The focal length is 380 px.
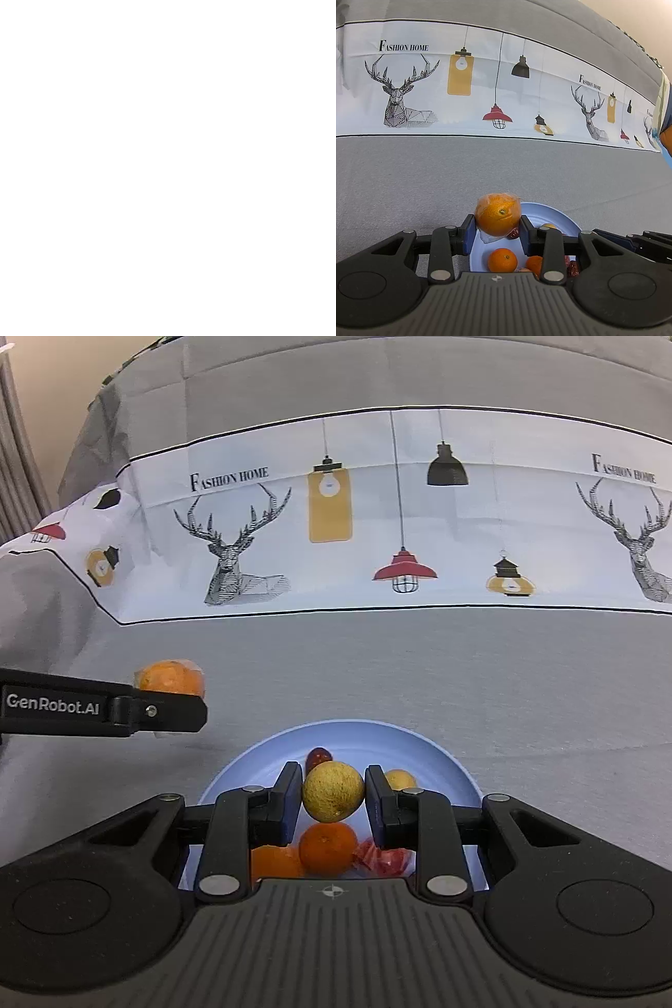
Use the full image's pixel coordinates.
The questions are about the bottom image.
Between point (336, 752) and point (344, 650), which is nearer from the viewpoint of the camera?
point (336, 752)

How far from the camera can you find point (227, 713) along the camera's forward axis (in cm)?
35.7

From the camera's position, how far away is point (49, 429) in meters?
0.668

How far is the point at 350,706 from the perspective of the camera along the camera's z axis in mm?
345

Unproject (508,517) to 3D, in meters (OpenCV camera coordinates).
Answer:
(0.238, -0.215, 0.467)

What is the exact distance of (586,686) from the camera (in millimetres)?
317

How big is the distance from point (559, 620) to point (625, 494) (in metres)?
0.281

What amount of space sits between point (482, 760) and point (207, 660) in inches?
12.18

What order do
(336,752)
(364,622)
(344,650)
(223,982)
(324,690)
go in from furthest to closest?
(364,622)
(344,650)
(324,690)
(336,752)
(223,982)

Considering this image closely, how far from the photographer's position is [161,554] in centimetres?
58.8

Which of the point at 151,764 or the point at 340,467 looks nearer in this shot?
the point at 151,764

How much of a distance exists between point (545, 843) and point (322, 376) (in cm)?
61.3

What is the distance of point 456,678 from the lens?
35.2cm

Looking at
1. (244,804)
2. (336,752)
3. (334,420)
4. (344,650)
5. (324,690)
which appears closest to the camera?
(244,804)

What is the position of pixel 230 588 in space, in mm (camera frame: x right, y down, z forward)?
(-150, -119, 528)

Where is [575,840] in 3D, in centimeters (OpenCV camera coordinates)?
(5.1, 3.6, 6.5)

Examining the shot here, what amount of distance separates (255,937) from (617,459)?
0.678 m

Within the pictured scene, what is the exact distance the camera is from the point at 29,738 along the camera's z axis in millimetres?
355

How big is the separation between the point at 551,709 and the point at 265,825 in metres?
0.298

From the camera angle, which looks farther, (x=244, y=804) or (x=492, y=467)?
(x=492, y=467)

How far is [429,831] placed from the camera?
0.253 feet

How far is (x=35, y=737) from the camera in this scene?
1.168ft

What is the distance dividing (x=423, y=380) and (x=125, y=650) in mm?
567
